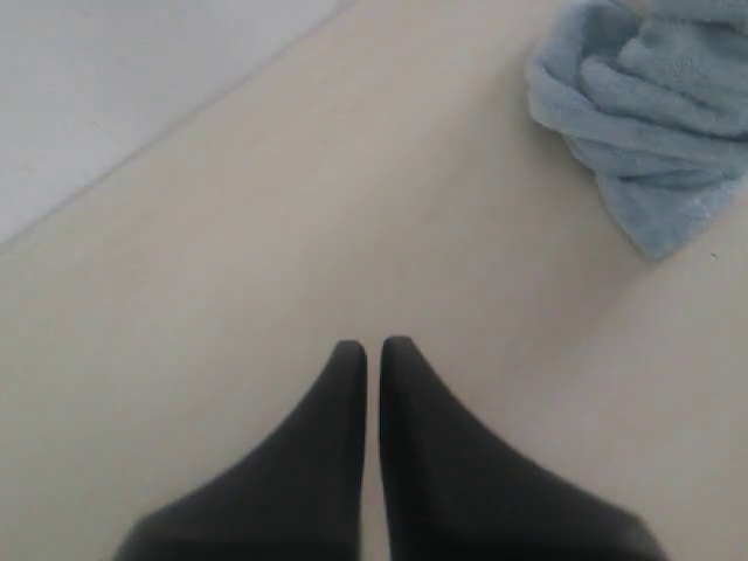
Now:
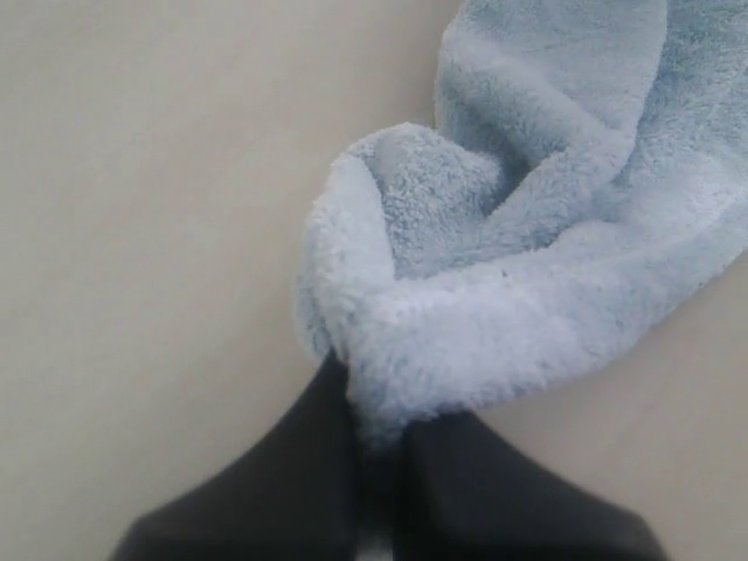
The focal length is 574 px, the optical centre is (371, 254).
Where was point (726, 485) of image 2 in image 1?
out of view
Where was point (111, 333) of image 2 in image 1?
hidden
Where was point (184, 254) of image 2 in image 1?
hidden
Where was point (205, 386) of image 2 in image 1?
hidden
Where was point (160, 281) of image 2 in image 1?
hidden
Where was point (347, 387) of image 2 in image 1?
on the gripper
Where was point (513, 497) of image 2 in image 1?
on the gripper
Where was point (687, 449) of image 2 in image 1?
out of view
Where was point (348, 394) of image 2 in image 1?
on the gripper
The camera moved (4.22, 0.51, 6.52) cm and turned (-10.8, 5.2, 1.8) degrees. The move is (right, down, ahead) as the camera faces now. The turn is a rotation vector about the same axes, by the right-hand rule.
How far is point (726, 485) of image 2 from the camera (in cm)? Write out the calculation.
Same point in image 1: out of view, so can't triangulate
Depth ≈ 27.0 cm
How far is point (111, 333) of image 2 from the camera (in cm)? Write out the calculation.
Same point in image 1: hidden, so can't triangulate
Depth ≈ 28.8 cm
